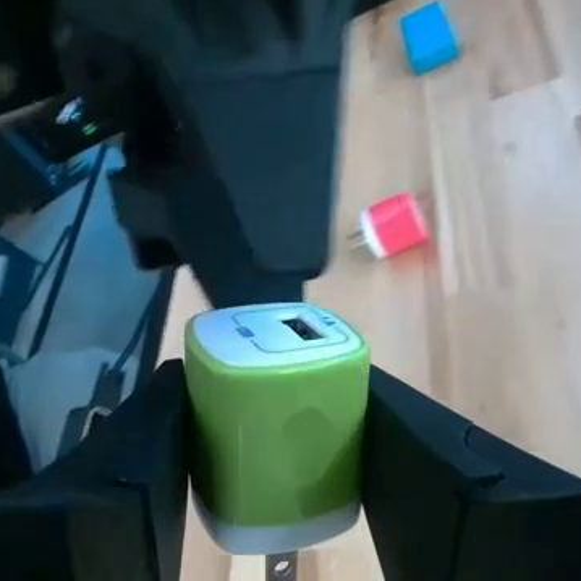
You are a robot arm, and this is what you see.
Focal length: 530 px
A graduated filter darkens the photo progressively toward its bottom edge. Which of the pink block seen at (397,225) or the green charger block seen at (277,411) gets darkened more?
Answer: The green charger block
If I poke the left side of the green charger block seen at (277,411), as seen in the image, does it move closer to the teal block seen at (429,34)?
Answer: Yes
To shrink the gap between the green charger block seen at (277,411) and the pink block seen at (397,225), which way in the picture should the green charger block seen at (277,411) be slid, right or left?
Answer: Right
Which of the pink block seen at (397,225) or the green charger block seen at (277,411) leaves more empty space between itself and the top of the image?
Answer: The green charger block
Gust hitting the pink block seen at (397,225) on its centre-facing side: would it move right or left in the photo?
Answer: Right
